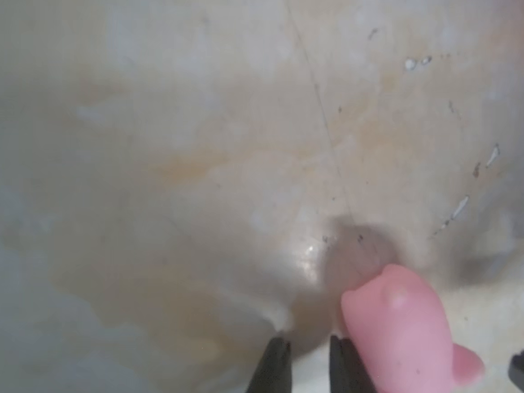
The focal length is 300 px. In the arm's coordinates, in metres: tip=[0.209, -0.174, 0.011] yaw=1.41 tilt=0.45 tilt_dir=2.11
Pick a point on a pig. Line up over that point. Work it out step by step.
Pig: at (397, 334)
Spot straight below the gripper: (299, 341)
Error right in the picture ≈ 0.020 m
Error up in the picture ≈ 0.011 m
Picture right, in the arm's axes = (cos(yaw), sin(yaw)) = (cos(1.41), sin(1.41)) = (0.160, 0.987)
Picture up, in the arm's axes = (-sin(yaw), cos(yaw)) = (-0.987, 0.160)
Move = error right × picture right + error up × picture up = 0.020 × (0.160, 0.987) + 0.011 × (-0.987, 0.160) = (-0.008, 0.022) m
Target = tip + move = (0.209, -0.174) + (-0.008, 0.022) = (0.201, -0.152) m
Distance to move = √((-0.008)² + 0.022²) = 0.023 m
Lined up before moving (within 0.02 m)? 0.023 ≥ 0.02, so no
